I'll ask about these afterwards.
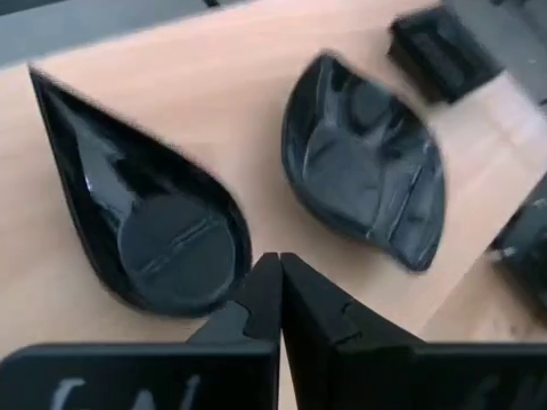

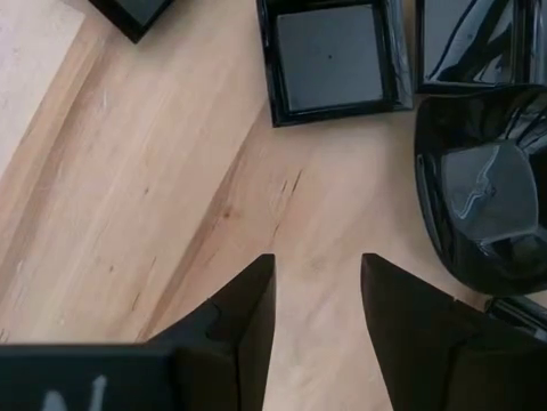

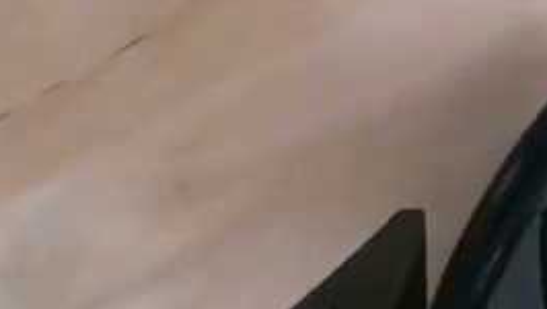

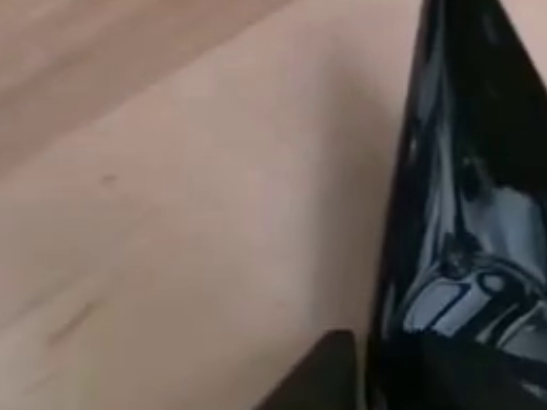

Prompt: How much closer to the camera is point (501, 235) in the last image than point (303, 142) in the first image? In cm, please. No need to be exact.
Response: 6 centimetres

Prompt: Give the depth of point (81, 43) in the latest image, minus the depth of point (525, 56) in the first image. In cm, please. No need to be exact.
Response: -231 centimetres

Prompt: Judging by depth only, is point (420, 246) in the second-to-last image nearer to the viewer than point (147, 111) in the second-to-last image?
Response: yes

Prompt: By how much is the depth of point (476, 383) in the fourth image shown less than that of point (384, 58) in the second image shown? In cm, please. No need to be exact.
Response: 9 centimetres

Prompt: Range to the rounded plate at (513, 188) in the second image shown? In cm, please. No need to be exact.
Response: 15 centimetres

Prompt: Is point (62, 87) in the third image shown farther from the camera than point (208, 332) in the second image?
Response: yes

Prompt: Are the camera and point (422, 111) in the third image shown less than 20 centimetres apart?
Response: yes

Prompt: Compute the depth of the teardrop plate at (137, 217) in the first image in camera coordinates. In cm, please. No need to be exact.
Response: 12 centimetres

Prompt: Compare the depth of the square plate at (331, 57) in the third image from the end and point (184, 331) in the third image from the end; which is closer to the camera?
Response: point (184, 331) in the third image from the end

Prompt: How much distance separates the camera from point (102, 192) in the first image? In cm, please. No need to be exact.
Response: 12 centimetres

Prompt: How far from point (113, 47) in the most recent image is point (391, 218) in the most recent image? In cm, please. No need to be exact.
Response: 5 centimetres

